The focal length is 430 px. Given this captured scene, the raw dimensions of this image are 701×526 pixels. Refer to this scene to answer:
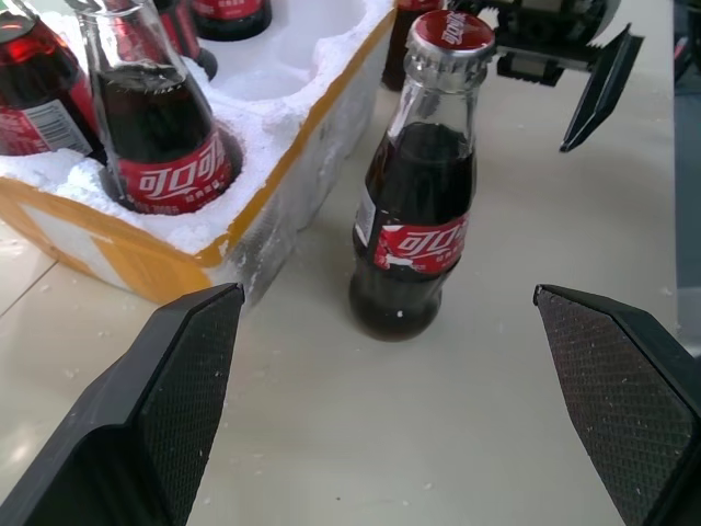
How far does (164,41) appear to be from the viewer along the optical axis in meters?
0.164

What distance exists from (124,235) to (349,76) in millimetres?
164

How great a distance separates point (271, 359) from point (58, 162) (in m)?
0.148

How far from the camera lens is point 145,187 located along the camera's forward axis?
189 millimetres

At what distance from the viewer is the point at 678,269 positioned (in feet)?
1.017

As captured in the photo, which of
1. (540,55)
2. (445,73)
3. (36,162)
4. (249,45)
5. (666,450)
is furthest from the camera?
(249,45)

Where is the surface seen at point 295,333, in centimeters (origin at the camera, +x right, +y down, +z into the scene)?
(-3.4, 4.3, 26.5)

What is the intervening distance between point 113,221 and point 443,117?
0.145 m

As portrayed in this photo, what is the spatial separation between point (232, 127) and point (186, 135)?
49 millimetres

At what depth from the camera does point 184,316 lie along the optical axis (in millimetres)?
75

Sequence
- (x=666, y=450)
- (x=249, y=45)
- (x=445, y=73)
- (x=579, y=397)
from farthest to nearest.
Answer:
1. (x=249, y=45)
2. (x=445, y=73)
3. (x=579, y=397)
4. (x=666, y=450)

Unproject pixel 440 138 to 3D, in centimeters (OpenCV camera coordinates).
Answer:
(3.4, -4.7, 16.3)

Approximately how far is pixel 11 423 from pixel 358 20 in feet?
1.071

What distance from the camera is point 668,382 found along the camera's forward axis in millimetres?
61

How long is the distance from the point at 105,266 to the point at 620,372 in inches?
9.71

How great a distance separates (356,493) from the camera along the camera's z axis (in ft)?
0.714

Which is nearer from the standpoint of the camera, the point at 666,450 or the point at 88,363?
the point at 666,450

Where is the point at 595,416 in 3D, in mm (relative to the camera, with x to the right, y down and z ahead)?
(45, 28, 78)

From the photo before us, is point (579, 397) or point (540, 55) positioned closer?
point (579, 397)

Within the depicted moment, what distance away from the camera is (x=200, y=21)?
0.311 metres

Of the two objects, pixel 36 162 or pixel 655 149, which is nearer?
pixel 36 162

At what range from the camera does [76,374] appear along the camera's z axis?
249 mm

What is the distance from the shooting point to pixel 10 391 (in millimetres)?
243
